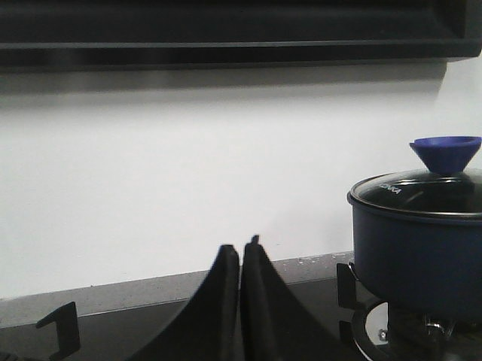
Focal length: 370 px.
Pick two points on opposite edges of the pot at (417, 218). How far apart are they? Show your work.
True size ~ 14.5 cm
Edges: (414, 142), (414, 310)
Apparent size = 310 - 142 = 168 px
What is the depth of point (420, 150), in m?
0.331
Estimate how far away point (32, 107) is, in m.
0.506
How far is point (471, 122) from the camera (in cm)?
64.1
